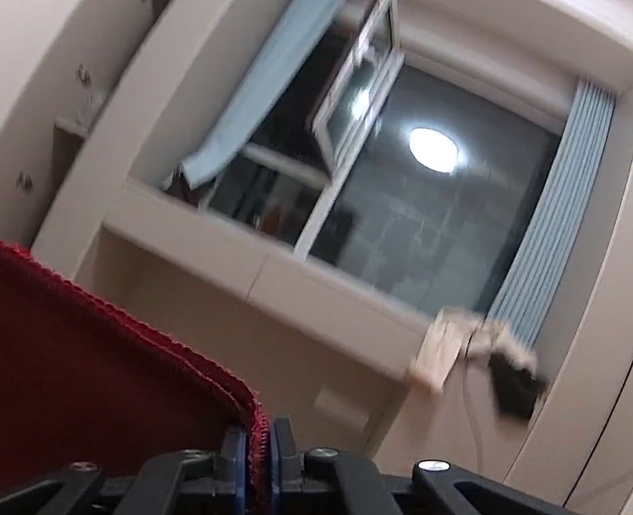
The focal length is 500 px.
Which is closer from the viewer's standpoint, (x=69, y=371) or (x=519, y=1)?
(x=69, y=371)

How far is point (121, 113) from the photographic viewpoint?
6.594 ft

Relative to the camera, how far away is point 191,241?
1.884 metres

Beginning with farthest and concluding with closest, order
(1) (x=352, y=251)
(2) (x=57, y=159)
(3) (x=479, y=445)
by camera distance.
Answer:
(1) (x=352, y=251) > (2) (x=57, y=159) > (3) (x=479, y=445)

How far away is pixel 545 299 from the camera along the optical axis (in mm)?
2143

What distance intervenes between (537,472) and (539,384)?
32.0cm

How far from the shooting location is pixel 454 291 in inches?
103.77

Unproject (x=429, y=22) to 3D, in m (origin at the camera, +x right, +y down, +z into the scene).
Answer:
(0.655, -1.307, 2.574)

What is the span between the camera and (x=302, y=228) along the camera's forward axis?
2.642 m

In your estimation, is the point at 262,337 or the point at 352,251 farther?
the point at 352,251

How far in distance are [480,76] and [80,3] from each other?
204.9 centimetres

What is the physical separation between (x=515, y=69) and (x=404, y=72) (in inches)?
25.67

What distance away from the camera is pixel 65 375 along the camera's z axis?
0.117 meters

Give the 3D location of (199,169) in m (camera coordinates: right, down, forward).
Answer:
(-0.501, -0.388, 2.144)

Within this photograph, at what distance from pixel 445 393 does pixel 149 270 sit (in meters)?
1.511

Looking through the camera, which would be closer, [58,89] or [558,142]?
[58,89]

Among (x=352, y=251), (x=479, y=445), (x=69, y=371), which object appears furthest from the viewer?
(x=352, y=251)

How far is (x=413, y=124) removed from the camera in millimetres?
2787

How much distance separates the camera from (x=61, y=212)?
6.393 ft

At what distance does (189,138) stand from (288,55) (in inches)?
26.68

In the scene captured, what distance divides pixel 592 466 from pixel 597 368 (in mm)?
366

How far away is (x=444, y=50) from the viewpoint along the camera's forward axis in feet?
8.462

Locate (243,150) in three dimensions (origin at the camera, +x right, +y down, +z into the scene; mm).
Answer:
(-377, -567, 2635)
